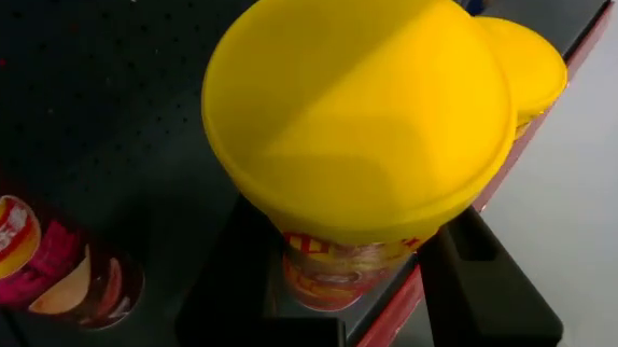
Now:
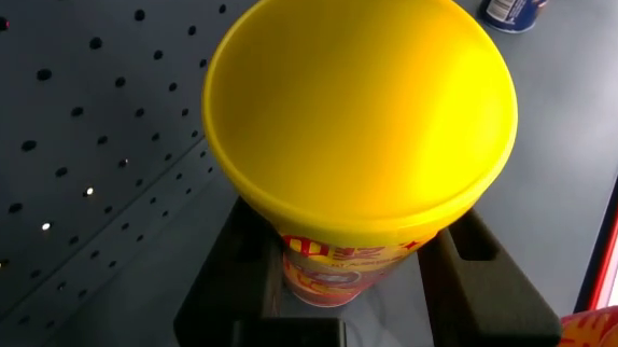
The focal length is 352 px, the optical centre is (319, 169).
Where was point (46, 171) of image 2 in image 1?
[146, 50]
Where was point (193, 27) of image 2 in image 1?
out of view
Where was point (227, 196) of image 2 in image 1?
hidden
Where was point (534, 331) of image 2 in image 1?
on the gripper
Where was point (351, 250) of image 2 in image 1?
on the gripper
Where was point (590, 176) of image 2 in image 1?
hidden
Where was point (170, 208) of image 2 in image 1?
hidden
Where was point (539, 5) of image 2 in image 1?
out of view
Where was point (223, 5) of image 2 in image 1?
out of view
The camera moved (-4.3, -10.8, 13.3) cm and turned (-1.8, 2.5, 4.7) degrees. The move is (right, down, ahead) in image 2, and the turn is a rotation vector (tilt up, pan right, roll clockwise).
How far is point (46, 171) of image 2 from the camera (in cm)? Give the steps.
Same point in image 1: (146, 50)
Lens distortion: small
With the camera's turn undone = (146, 50) rotated by (1.8, -2.5, -4.7) degrees = (114, 50)
Shift in y = 50 - 171 = -121 px
Pixels from centre = 50 - 169 = -119 px
Depth = (focal length * move down - pixels from centre * move ahead) / shift = (352 * (-10.8) - (-119) * 13.3) / (-121) = (-3801.6 - (-1582.7)) / (-121) = -2218.9 / (-121) = 18.3 cm
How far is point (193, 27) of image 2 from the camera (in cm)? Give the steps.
Same point in image 1: out of view, so can't triangulate
Depth by eye ~ 20.9 cm
